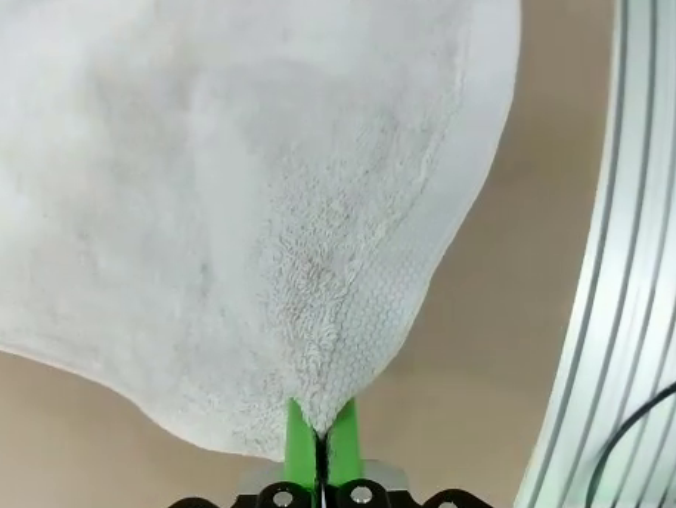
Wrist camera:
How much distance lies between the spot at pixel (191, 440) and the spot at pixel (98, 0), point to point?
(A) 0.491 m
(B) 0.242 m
B
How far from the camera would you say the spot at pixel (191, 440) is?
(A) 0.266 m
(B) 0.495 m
A
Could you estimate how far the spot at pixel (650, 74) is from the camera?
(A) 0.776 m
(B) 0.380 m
B
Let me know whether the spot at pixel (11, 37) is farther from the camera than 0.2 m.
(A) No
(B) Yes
B
